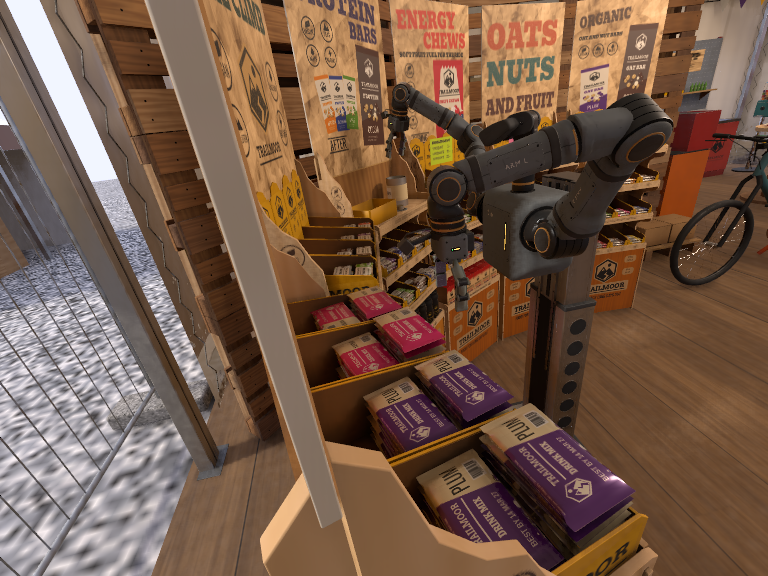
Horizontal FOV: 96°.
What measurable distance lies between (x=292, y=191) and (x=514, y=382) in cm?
177.2

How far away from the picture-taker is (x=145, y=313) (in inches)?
57.57

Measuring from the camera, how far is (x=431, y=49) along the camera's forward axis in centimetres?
173.2

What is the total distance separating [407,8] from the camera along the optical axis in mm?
1582

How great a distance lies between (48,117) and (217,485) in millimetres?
1688

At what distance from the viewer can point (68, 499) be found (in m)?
1.839

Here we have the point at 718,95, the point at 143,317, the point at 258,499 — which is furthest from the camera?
the point at 718,95

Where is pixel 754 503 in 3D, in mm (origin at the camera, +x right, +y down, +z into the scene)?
(1478, 860, 1379)

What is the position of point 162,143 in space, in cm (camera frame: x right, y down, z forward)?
(-83.6, -54.6, 130.5)

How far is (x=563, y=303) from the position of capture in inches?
43.78

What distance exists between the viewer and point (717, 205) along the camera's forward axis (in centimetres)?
256.2

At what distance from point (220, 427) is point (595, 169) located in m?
2.267

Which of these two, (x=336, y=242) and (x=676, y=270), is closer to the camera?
(x=336, y=242)

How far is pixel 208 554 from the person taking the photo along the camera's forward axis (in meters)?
1.453

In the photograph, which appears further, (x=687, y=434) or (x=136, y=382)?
(x=136, y=382)

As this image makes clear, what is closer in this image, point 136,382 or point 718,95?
point 136,382

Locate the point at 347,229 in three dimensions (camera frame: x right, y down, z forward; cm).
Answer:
(-11.6, -18.6, 109.7)

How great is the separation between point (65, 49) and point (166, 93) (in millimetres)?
565

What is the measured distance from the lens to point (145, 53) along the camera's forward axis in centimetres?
121.8

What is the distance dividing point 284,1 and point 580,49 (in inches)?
75.42

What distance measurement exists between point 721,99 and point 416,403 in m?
9.007

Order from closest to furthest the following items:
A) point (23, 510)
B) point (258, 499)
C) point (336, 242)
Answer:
point (336, 242), point (258, 499), point (23, 510)

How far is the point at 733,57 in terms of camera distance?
588.9 centimetres
